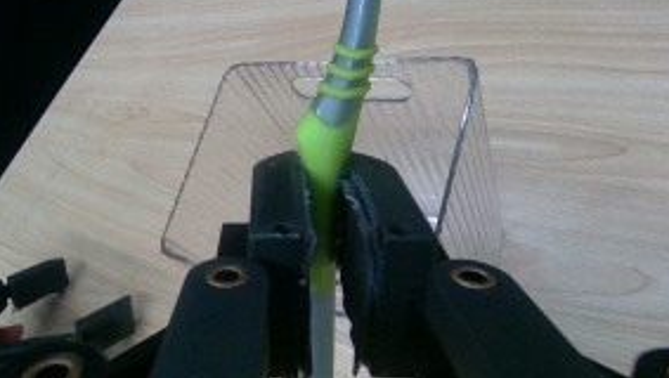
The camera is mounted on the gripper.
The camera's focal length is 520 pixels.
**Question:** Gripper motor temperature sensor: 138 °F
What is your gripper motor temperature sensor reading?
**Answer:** My gripper motor temperature sensor reads 138 °F.

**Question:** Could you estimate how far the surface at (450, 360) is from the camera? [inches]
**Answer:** about 2.6 inches

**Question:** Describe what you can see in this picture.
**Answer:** My black gripper has a green and grey handle between its jaws, with a clear plastic bin behind it on a light wood-grain surface.

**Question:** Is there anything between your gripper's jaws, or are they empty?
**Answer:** There is something between my jaws, so they aren't empty.

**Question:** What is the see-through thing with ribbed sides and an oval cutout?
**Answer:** It is a clear plastic bin with a handle hole.

